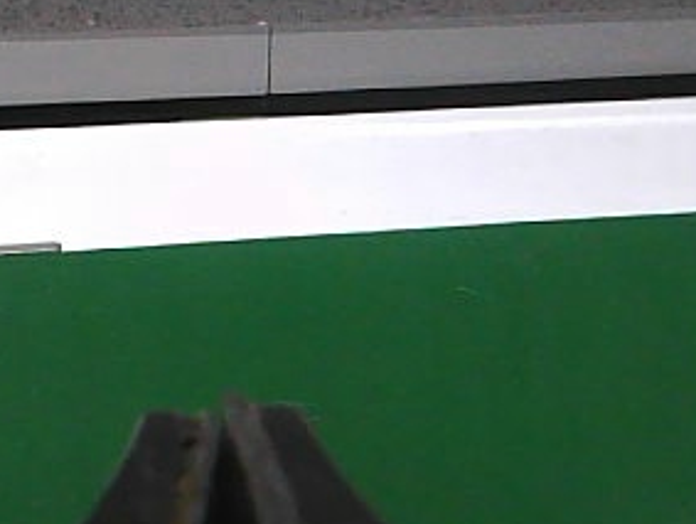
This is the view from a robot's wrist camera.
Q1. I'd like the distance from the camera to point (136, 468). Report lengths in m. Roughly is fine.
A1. Looks like 0.10 metres.

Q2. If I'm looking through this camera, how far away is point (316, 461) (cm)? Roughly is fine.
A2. The camera is 10 centimetres from point (316, 461).

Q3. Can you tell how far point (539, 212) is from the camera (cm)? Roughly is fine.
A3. That's 58 centimetres.

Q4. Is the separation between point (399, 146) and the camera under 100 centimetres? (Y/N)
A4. Y

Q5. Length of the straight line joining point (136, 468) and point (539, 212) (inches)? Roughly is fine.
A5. Straight line: 20 inches.

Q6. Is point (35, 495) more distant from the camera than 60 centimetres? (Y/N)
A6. N

